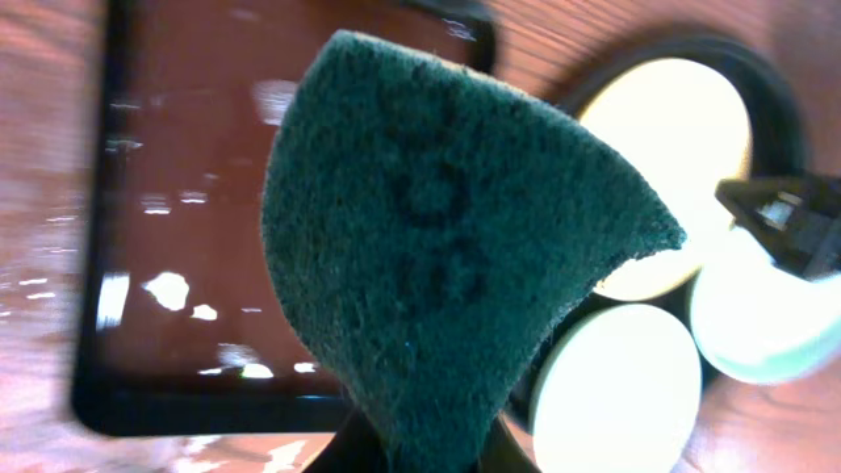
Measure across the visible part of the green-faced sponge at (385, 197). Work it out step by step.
True size ≈ 5.5 cm
Endpoints: (290, 107), (538, 343)
Apparent size = √((538 - 290)² + (343 - 107)²) = 342 px
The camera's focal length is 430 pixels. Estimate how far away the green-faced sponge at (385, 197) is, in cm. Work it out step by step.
Distance = focal length · true size / apparent size = 430 · 5.5 / 342 = 6.9 cm
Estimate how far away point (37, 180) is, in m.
0.216
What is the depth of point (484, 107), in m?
0.062
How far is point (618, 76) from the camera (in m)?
0.297
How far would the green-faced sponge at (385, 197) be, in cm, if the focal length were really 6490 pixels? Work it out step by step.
Distance = focal length · true size / apparent size = 6490 · 5.5 / 342 = 104.4 cm
